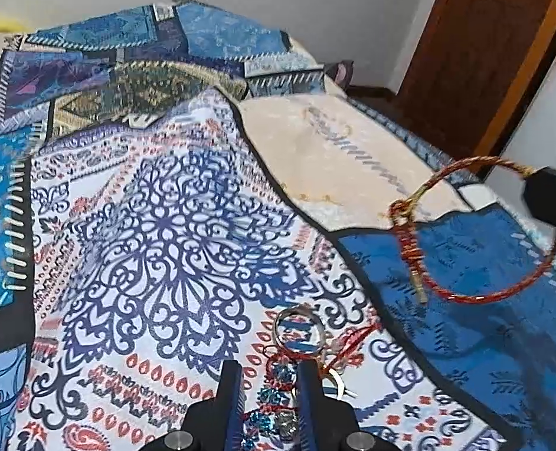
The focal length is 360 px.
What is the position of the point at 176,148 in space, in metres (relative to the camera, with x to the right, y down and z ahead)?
(-0.059, -0.047, 0.205)

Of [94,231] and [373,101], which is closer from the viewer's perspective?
[94,231]

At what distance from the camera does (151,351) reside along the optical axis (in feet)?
0.396

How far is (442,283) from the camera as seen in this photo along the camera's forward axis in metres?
0.182

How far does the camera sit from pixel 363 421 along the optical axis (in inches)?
4.51

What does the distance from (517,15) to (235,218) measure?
6.009 feet

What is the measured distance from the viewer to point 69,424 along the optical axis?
0.094m

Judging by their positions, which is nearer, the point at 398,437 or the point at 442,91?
the point at 398,437

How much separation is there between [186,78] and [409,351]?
416mm

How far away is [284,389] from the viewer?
12.2 cm

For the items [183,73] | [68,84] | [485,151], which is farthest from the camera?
[485,151]

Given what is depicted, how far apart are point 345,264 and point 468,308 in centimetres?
7.1

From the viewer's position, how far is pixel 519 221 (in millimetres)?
279

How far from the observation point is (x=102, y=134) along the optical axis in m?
0.257

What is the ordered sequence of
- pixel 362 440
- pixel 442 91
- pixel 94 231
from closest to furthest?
1. pixel 362 440
2. pixel 94 231
3. pixel 442 91

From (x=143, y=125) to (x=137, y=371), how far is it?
0.225 metres

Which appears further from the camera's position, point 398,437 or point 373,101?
point 373,101

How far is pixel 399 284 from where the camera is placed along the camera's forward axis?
170 mm

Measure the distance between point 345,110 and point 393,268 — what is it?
0.243 m

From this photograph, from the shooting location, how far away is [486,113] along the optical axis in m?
1.514

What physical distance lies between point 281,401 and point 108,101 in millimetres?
363

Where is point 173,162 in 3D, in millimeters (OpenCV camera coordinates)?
(-57, -36, 193)

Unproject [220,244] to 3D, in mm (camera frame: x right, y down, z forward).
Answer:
(-26, 9, 163)
